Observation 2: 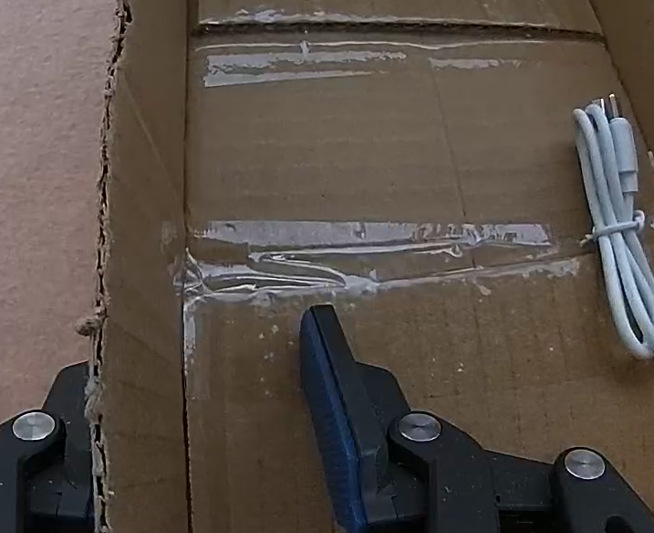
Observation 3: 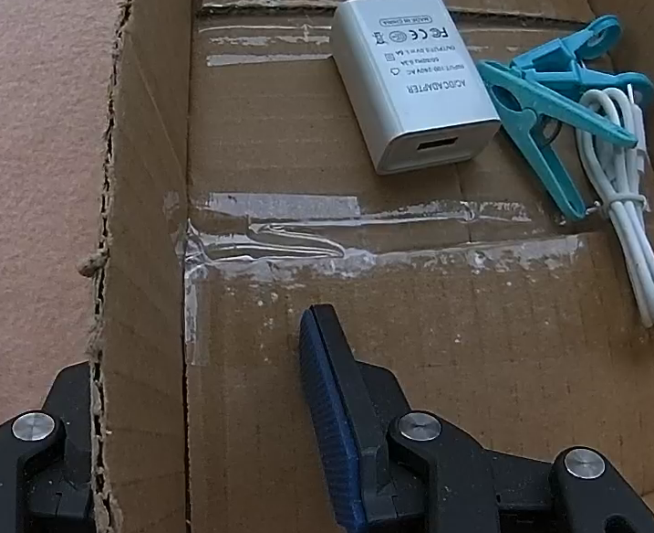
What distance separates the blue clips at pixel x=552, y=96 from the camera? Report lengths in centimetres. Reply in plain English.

Its depth is about 14.8 cm.

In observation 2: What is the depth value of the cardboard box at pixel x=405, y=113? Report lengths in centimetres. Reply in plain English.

Its depth is about 16.3 cm.

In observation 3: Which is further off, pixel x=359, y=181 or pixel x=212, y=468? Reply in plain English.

Pixel x=359, y=181 sits farther back.

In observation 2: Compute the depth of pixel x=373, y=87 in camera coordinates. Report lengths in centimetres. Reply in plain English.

It's roughly 16.5 cm from the lens.

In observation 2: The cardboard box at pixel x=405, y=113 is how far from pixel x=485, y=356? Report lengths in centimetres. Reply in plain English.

Best guess: 7.4 cm.

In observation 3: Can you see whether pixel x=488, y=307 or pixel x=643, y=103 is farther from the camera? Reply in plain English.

It would be pixel x=643, y=103.

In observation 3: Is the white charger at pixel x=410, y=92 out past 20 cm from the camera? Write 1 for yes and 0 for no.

0

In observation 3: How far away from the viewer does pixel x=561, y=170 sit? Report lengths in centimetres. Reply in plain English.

It's about 15.6 cm away.

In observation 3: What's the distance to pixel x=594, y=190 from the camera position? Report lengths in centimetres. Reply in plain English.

Pixel x=594, y=190 sits about 16.1 cm away.

